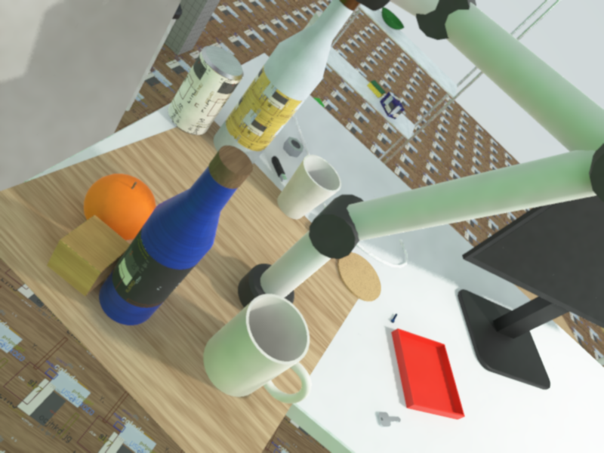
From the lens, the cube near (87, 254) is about 44.7 centimeters away.
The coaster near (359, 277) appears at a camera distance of 76.1 centimeters.
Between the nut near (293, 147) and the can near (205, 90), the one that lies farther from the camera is the nut.
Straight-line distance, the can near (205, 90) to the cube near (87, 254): 31.1 centimeters.
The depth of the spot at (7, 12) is 63.4 centimeters.
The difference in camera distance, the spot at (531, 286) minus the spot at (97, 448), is -32.2 centimeters.
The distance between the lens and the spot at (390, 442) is 60.4 centimeters.
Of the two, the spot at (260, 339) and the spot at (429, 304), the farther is the spot at (429, 304).
